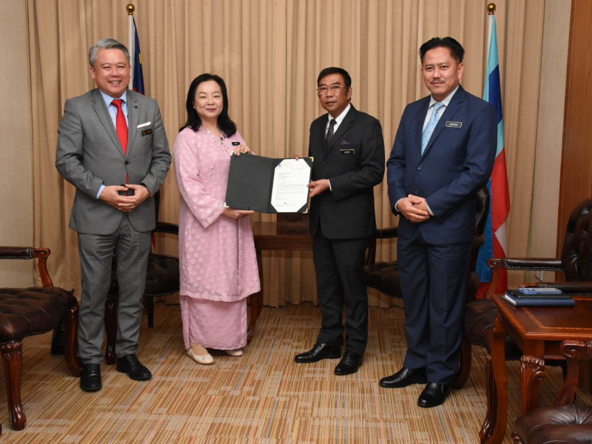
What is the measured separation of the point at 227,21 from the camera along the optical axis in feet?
16.1

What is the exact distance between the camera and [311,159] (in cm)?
364

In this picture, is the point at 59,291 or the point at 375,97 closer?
the point at 59,291

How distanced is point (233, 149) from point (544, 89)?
99.6 inches

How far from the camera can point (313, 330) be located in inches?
178

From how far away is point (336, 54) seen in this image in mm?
4834

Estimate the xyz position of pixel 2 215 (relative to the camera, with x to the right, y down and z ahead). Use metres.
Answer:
(-2.23, -0.05, 4.70)

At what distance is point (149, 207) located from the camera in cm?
356

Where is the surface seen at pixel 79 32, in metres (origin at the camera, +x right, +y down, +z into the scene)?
(-1.77, -1.56, 5.03)

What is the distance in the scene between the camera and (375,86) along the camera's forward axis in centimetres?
485

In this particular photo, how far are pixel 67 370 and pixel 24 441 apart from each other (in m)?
0.87

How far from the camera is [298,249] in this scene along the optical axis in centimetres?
424

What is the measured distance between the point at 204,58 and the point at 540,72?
8.77ft

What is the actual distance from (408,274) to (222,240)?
113cm

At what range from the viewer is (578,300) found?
2.54 metres

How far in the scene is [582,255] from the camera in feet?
9.77

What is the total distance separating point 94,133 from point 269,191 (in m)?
1.02

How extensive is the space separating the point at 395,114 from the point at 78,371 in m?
3.01

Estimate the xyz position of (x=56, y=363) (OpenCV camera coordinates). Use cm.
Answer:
(-148, 88, 383)

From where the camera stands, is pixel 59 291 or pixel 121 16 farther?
pixel 121 16

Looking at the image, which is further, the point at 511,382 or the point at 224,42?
the point at 224,42
